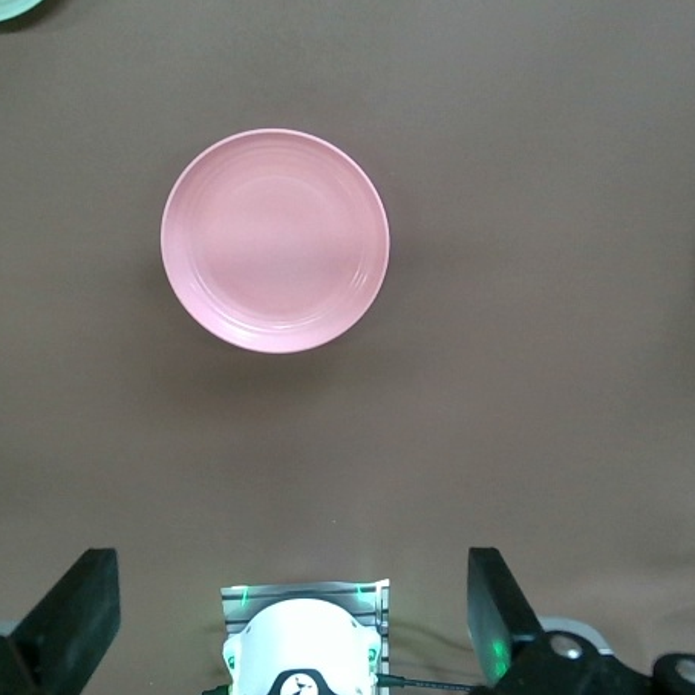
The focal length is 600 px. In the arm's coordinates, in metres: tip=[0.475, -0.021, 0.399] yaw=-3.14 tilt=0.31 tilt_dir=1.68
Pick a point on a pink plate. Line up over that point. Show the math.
Pink plate: pixel (274, 230)
Spot straight below the gripper: (303, 236)
Error right in the picture ~ -0.025 m
Error up in the picture ~ 0.006 m
Picture right, in the arm's axes = (cos(yaw), sin(yaw)) = (cos(-3.14), sin(-3.14)) = (-1.000, -0.002)
Picture up, in the arm's axes = (-sin(yaw), cos(yaw)) = (0.002, -1.000)
Move = error right * picture right + error up * picture up = -0.025 * (-1.000, -0.002) + 0.006 * (0.002, -1.000) = (0.025, -0.006) m
Goal = tip + move = (0.475, -0.021) + (0.025, -0.006) = (0.500, -0.027) m
Distance to move = sqrt(0.025**2 + (-0.006)**2) = 0.026 m
Already lined up (within 0.02 m)? 0.026 >= 0.02, so no
